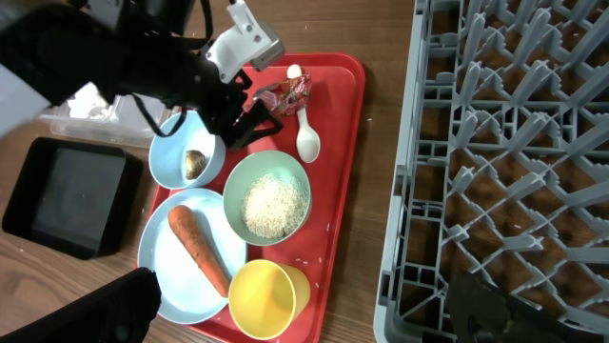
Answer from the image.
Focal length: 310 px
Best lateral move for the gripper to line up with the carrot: left.
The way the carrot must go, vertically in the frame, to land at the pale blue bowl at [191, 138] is up.
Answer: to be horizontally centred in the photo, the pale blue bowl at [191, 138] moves right.
